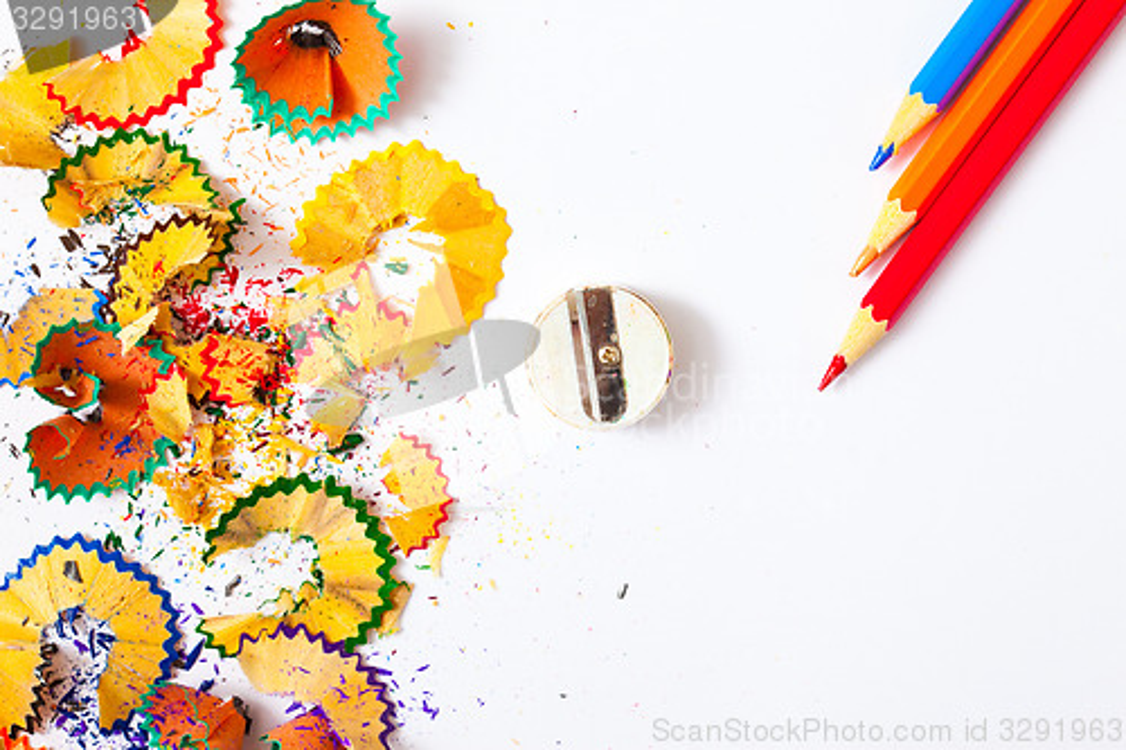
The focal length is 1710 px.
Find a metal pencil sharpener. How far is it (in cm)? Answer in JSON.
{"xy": [602, 356], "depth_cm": 29.4}
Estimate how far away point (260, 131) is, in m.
0.31
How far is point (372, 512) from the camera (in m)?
0.30
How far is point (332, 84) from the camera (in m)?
0.30
